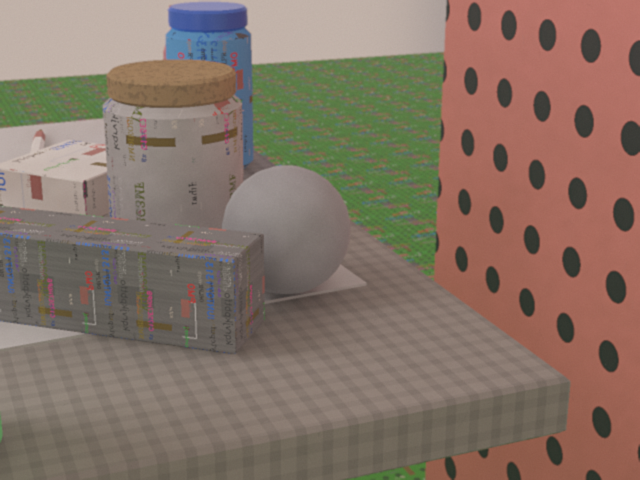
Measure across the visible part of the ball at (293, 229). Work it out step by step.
Physical size ≈ 6.4 cm
Endpoints: (255, 174), (327, 278)
Size in the image = sqrt((327 - 255)^2 + (278 - 174)^2) = 126 px
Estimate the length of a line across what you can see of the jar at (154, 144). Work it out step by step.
Physical size ≈ 7.8 cm
Endpoints: (105, 145), (242, 143)
Size in the image = sqrt((242 - 105)^2 + (145 - 143)^2) = 137 px
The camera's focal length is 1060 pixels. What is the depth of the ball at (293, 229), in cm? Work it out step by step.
Distance from the camera = focal length * physical size / size in the image = 1060 * 6.4 / 126 = 53.8 cm
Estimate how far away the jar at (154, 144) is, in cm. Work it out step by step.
Distance from the camera = focal length * physical size / size in the image = 1060 * 7.8 / 137 = 60.4 cm
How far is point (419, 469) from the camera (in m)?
1.777
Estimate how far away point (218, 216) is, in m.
0.611
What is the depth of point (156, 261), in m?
0.482
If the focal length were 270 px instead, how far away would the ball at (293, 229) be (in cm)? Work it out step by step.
Distance from the camera = focal length * physical size / size in the image = 270 * 6.4 / 126 = 13.7 cm
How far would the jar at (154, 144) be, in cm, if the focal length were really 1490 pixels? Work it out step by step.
Distance from the camera = focal length * physical size / size in the image = 1490 * 7.8 / 137 = 84.8 cm
